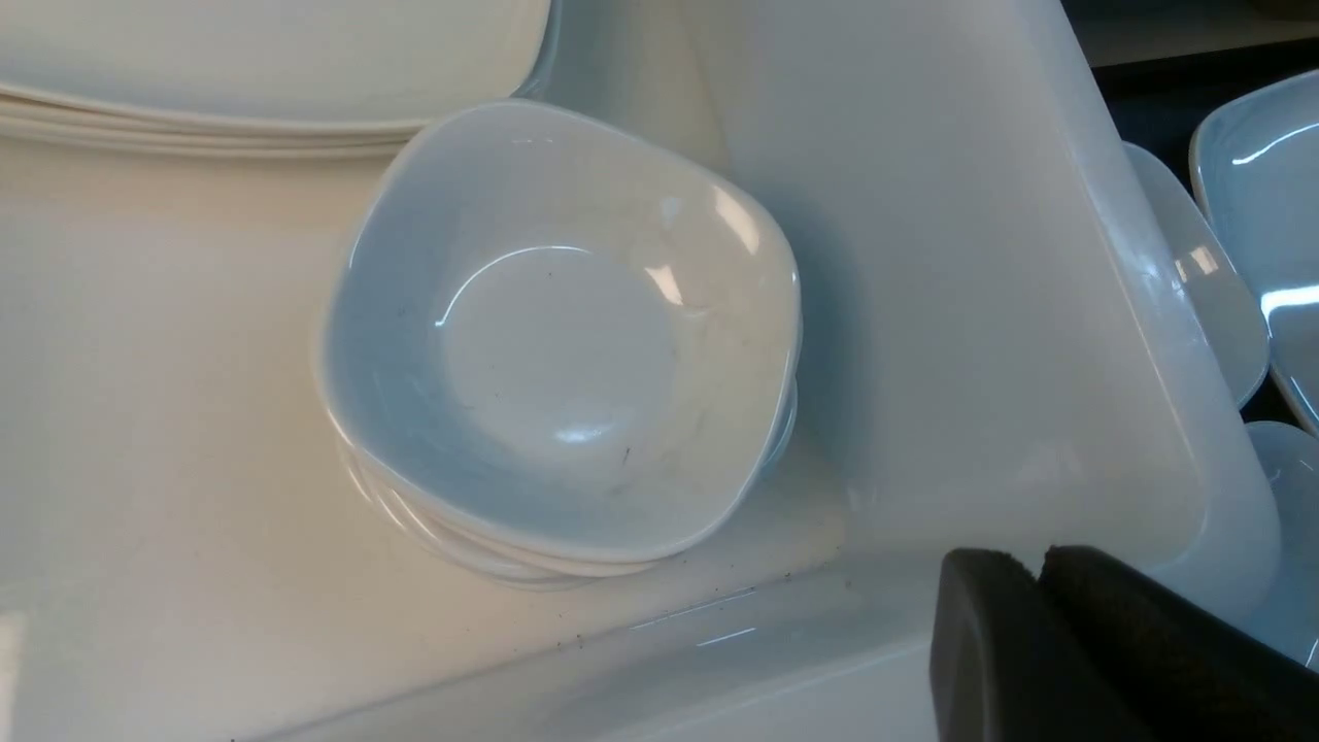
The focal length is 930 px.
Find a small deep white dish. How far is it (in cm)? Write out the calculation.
Position in the image: (1224, 302)
Edge pixels: (1158, 160), (1260, 383)
Size in pixels = √((1260 - 1158)² + (383 - 160)²) = 245 px
Real size ≈ 10.2 cm
Depth = focal length × real size / size in pixels = 930 × 10.2 / 245 = 38.7 cm
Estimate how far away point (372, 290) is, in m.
0.241
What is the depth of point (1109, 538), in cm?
22.5
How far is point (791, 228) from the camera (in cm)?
33.7
